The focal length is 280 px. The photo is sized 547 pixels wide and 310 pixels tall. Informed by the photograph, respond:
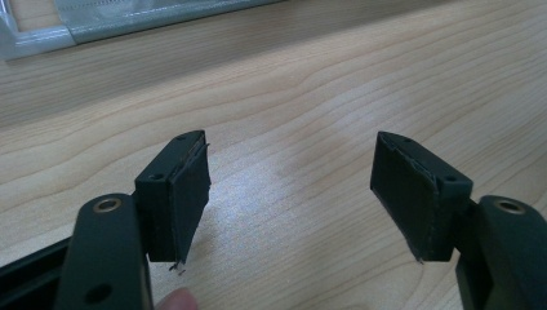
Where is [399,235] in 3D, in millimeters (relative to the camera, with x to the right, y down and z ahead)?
(66, 42, 146)

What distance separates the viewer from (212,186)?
140mm

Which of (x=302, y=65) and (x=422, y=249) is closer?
(x=422, y=249)

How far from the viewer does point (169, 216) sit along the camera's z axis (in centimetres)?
7.5

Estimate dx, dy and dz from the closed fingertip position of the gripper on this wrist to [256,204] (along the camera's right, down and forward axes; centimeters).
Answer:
(-1.3, 2.9, 3.2)

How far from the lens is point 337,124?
0.565ft

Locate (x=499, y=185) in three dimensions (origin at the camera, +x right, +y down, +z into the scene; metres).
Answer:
(0.142, 0.019, 0.174)

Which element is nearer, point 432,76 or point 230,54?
point 230,54

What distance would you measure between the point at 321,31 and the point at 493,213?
180 millimetres

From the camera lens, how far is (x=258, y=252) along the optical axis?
129mm

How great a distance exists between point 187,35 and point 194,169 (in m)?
0.127

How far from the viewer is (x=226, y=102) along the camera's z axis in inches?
6.48

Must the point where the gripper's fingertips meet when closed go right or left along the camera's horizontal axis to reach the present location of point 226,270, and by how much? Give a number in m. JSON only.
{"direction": "left", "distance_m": 0.026}

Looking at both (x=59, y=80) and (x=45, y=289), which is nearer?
(x=45, y=289)

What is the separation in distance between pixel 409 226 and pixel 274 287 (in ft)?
0.224

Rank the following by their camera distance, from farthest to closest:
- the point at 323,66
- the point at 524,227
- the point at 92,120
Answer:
the point at 323,66, the point at 92,120, the point at 524,227

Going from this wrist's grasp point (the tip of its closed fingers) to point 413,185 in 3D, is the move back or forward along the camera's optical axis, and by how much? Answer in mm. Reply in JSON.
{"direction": "back", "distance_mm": 26}

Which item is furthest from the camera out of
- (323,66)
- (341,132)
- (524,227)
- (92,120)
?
(323,66)

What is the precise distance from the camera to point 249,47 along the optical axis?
0.189 m

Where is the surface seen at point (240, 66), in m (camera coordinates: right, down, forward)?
(-0.021, -0.057, 0.179)

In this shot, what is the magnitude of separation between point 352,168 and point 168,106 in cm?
11.0

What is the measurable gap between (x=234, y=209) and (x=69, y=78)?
0.384 ft

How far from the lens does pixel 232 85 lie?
171 millimetres

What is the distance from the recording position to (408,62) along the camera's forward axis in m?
0.212

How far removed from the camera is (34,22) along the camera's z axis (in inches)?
6.41

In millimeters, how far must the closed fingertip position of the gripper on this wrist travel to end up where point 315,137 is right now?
61

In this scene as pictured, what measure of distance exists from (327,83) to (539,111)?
0.563 ft
